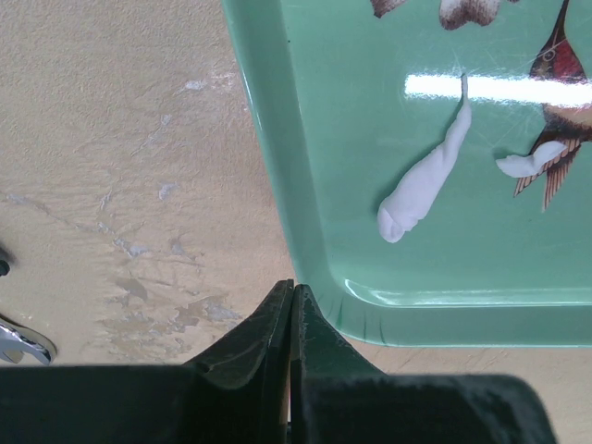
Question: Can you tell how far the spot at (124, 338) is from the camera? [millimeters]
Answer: I'd estimate 264 millimeters.

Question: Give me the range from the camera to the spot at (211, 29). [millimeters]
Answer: The depth is 124 millimeters.

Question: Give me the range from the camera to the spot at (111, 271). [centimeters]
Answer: That's 21.6 centimeters.

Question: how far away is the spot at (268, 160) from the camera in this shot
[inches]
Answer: It's roughly 5.4 inches from the lens.

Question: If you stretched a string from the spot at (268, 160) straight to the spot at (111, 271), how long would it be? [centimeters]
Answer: They're about 12.9 centimeters apart.

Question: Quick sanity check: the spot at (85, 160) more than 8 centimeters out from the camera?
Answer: Yes

